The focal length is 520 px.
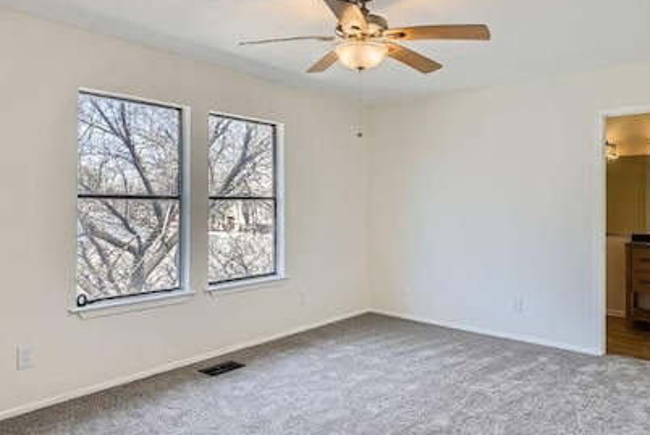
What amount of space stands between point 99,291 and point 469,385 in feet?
8.72

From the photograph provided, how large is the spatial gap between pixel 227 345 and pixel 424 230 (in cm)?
245

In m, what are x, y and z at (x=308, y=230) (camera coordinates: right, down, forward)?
(-0.18, 0.13, 5.21)

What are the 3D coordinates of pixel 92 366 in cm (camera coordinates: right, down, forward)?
(-157, 101, 343)

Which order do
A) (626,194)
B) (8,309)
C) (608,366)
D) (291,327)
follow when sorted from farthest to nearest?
(626,194), (291,327), (608,366), (8,309)

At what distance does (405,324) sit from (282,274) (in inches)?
57.4

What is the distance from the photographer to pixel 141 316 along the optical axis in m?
3.70

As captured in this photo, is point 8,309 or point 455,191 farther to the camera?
point 455,191

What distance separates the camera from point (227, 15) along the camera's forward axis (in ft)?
10.1

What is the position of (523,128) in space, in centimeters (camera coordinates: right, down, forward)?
(183, -83, 489)

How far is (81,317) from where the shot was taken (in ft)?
11.0

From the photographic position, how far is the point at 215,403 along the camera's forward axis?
326cm

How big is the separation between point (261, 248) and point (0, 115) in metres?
2.47

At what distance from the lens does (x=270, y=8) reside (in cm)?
300

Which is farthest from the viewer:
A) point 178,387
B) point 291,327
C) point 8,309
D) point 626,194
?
point 626,194

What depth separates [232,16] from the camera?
3.12 meters

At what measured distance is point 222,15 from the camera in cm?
309

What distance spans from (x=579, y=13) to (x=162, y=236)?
319 cm

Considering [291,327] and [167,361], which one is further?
[291,327]

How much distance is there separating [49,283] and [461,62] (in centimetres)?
341

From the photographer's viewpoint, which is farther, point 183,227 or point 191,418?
point 183,227

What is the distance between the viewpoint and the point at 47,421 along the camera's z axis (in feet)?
9.64

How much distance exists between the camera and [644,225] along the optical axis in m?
6.02
